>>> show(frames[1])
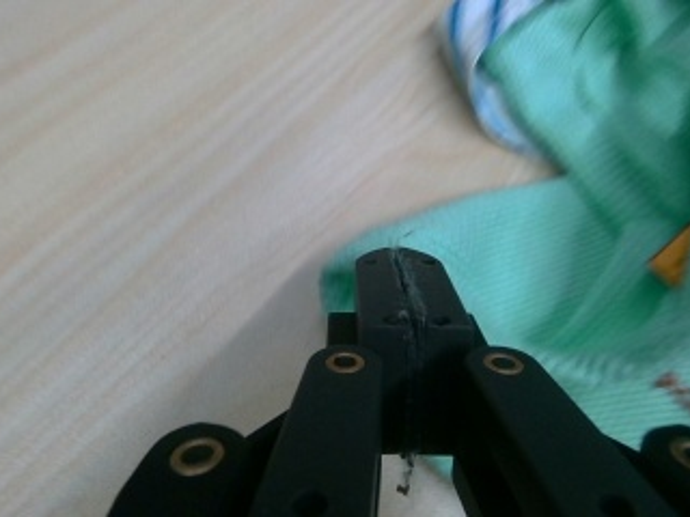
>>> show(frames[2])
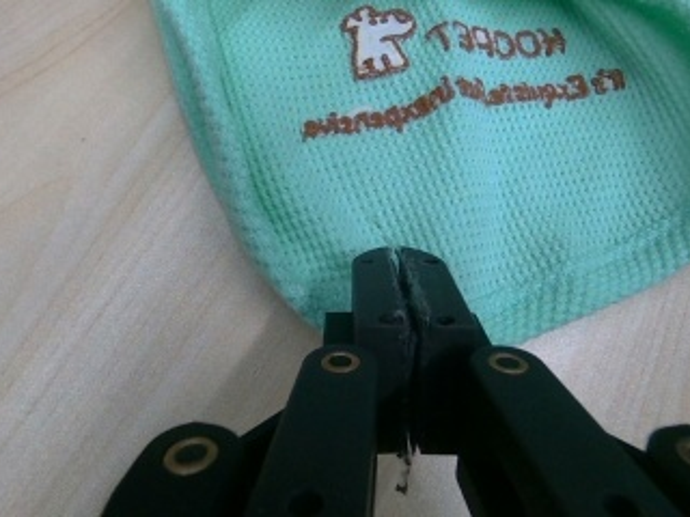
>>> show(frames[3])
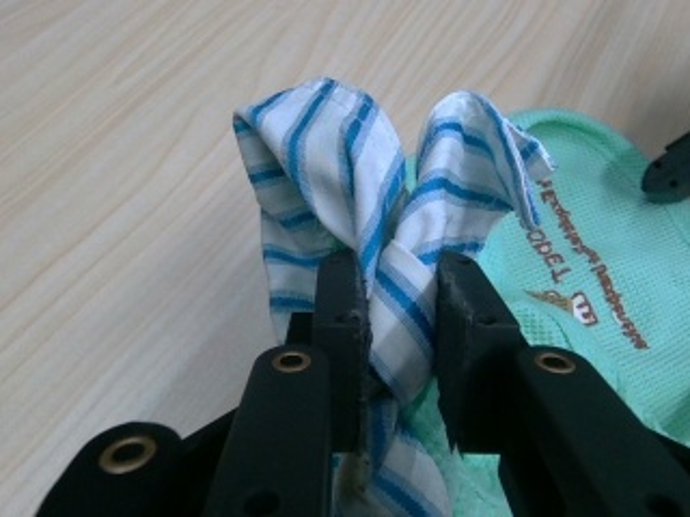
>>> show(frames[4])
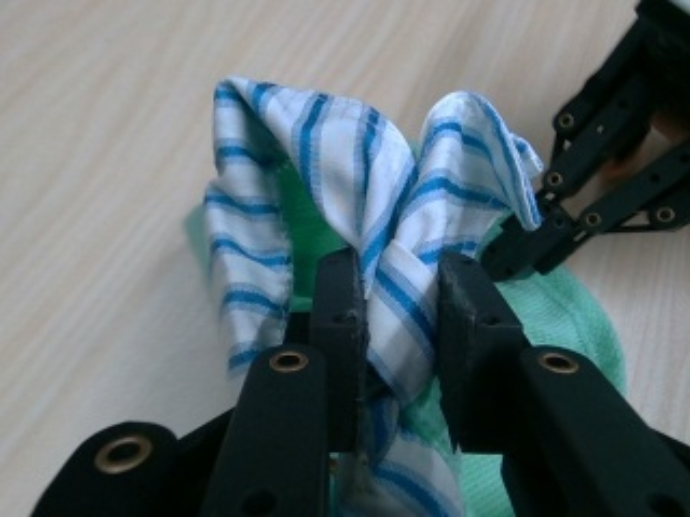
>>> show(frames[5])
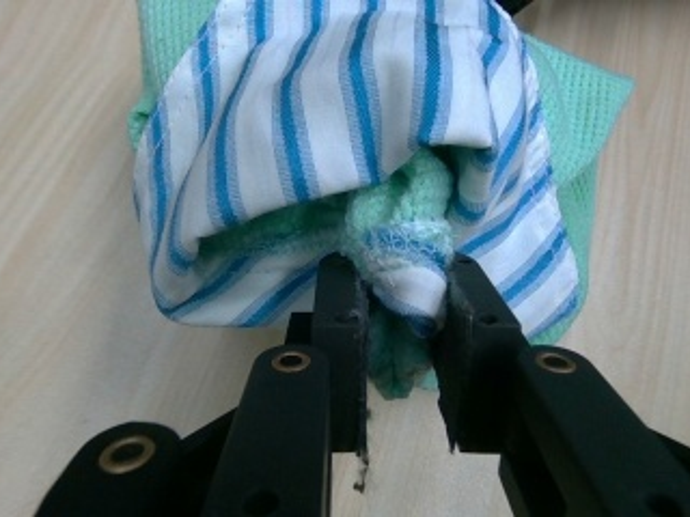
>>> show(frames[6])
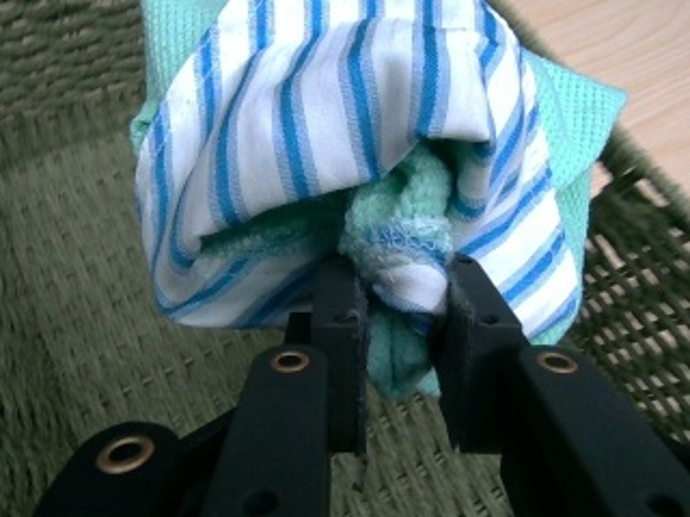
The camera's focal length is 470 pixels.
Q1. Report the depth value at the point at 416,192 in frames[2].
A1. 10 cm

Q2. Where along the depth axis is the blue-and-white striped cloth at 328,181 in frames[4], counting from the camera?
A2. 10 cm

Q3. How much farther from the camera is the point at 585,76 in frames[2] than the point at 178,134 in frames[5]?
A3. 4 cm

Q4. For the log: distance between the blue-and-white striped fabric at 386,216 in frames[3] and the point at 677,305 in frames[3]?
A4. 18 cm

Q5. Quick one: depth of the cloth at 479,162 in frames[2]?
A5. 11 cm

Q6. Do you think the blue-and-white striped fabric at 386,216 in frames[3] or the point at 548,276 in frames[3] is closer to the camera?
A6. The blue-and-white striped fabric at 386,216 in frames[3]

